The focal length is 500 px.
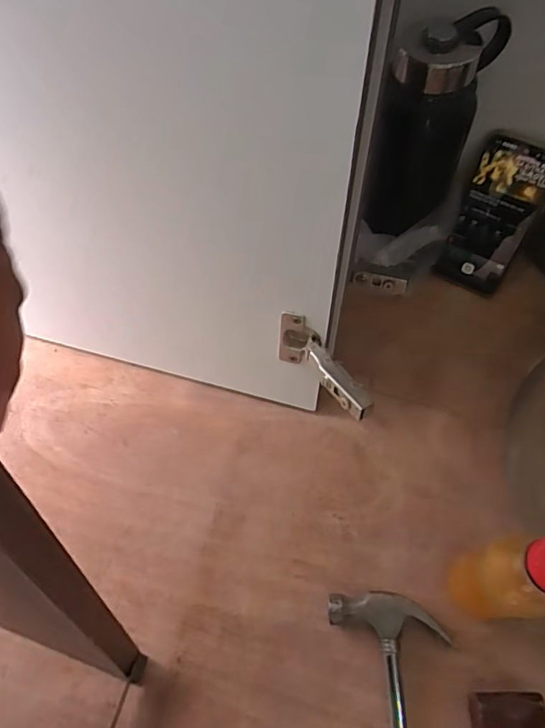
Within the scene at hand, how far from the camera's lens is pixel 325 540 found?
46.9 cm

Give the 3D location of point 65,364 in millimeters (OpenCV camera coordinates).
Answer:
(-228, 0, 559)

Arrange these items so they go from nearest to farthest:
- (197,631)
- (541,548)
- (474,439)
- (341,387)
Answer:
(541,548) → (341,387) → (197,631) → (474,439)

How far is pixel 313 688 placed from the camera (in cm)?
42.0

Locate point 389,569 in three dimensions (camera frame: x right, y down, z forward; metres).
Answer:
(0.103, 0.180, 0.452)

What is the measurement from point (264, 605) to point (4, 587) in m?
0.23

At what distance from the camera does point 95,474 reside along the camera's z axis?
50.4 cm

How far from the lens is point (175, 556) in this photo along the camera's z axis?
472mm

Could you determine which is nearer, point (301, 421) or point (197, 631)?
point (197, 631)

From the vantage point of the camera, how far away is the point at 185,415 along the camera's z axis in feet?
1.73

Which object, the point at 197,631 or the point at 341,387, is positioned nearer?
the point at 341,387

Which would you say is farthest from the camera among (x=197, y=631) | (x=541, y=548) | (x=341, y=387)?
(x=197, y=631)

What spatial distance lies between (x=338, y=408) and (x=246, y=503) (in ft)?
0.42

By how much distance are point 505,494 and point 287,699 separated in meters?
0.26

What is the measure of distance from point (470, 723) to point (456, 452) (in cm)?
21.4

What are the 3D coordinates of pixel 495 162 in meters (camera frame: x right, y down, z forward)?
(0.221, -0.200, 0.489)

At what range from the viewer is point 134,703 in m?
0.42

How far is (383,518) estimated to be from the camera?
0.47m

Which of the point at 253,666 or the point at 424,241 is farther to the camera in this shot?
the point at 424,241

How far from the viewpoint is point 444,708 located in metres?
0.41

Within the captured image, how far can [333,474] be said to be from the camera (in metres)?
0.49

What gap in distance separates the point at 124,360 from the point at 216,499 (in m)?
0.18

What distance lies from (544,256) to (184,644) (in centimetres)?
54.0
